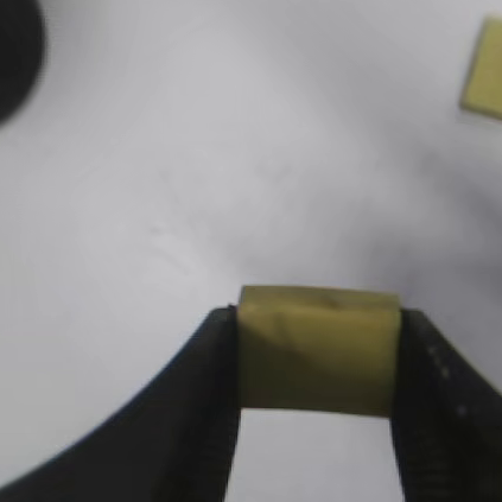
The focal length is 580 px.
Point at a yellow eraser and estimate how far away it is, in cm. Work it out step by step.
Position in the image: (319, 347)
Endpoints: (239, 344), (396, 356)
Size in pixels = sqrt((396 - 239)^2 + (356 - 344)^2) = 157 px
Real size: about 2.9 cm
Distance = focal length * real size / size in pixels = 580 * 2.9 / 157 = 10.7 cm
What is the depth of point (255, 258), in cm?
23.8
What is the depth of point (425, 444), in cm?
9.3
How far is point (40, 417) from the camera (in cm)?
24.7
